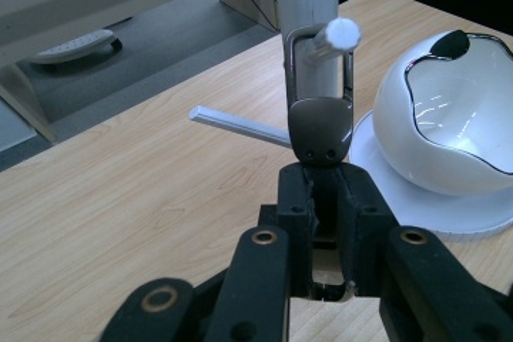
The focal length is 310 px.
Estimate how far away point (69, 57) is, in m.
1.444
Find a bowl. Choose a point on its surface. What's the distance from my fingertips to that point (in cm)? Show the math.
Where the fingertips would meet: at (315, 191), depth ~ 11.4 cm
Bowl: at (463, 110), depth ~ 28.5 cm
Forward = object depth - fingertip depth = 28.5 - 11.4 = 17.1 cm
Right of the fingertips ~ 15.2 cm
Down from the fingertips ~ -6.4 cm
Straight-line distance = sqrt(forward**2 + right**2 + down**2) = sqrt(17.1**2 + 15.2**2 + (-6.4)**2) = 23.8 cm
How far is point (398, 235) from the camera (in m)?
0.073
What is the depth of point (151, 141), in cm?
35.6
